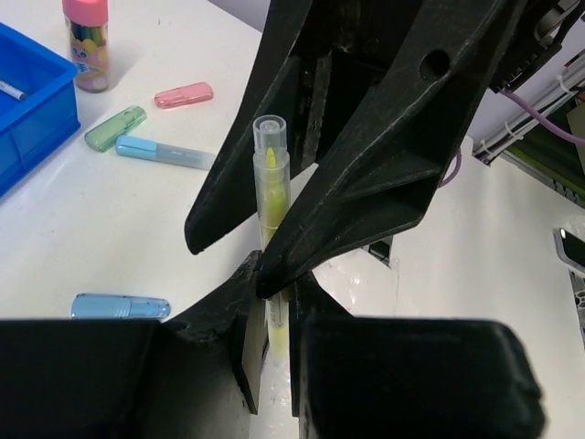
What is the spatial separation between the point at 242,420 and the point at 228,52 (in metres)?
0.614

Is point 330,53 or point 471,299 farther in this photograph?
point 471,299

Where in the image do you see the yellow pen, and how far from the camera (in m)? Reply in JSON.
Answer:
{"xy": [271, 183], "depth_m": 0.105}

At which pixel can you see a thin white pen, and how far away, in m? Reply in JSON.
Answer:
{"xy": [9, 90], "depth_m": 0.395}

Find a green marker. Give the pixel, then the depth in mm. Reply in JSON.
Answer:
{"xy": [116, 128], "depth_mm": 425}

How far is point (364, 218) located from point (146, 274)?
0.302 metres

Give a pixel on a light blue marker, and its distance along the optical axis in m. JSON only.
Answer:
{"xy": [164, 153], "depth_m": 0.435}

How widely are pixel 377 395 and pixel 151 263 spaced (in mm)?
382

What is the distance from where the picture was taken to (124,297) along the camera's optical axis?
1.127ft

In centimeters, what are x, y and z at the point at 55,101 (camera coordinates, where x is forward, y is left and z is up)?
(35.3, 23.6, 12.0)

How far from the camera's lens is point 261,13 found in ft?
2.157

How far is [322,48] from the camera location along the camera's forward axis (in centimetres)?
13.1

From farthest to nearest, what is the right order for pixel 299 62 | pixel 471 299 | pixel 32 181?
pixel 471 299
pixel 32 181
pixel 299 62

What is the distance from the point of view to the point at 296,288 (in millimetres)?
103

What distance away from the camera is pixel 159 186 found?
0.425 metres

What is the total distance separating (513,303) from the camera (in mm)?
573

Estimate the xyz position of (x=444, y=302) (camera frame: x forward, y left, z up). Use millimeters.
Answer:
(516, -220, -115)

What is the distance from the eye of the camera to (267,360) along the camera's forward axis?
0.375 meters

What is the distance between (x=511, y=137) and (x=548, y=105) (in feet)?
0.269

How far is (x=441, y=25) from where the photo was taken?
0.314 ft

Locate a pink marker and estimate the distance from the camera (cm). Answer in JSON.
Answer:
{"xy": [184, 94], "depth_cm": 49.2}

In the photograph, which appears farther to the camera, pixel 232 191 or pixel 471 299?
pixel 471 299
